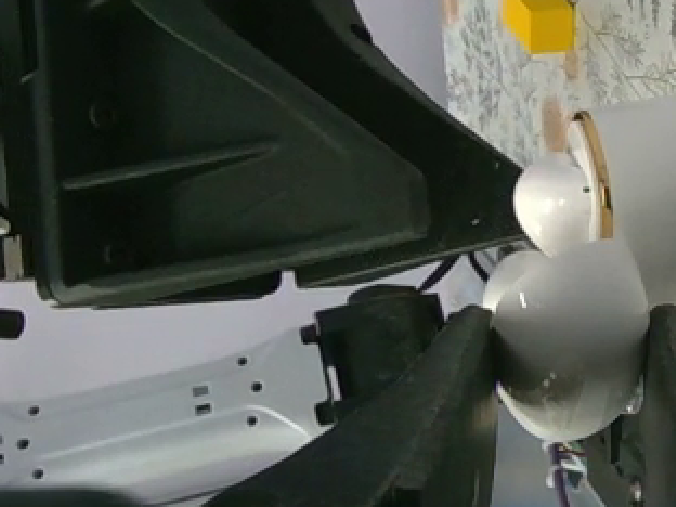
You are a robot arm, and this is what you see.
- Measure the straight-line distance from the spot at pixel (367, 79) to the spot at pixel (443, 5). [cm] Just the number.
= 55.7
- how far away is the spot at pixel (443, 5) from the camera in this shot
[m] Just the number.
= 0.756
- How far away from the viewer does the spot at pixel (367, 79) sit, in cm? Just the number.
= 22.7
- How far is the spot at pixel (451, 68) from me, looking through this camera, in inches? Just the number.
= 30.2
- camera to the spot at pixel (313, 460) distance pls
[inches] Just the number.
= 3.6
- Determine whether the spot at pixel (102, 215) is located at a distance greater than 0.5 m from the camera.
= no
